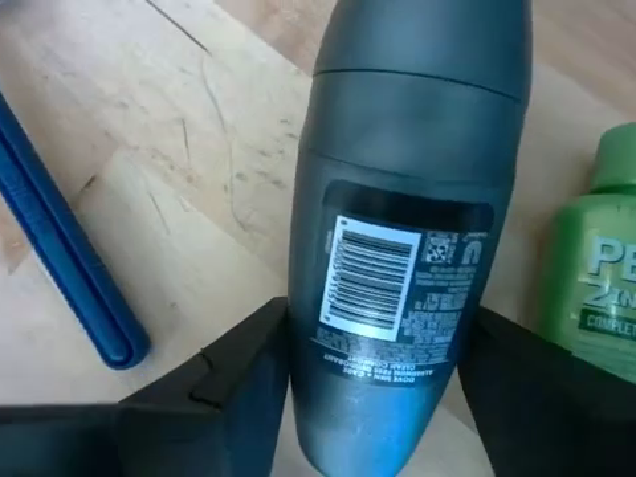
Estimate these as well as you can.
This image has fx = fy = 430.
Which is further into the scene, the blue razor at (32, 199) or the dark grey roll-on bottle at (403, 252)?
(a) the blue razor (b) the dark grey roll-on bottle
a
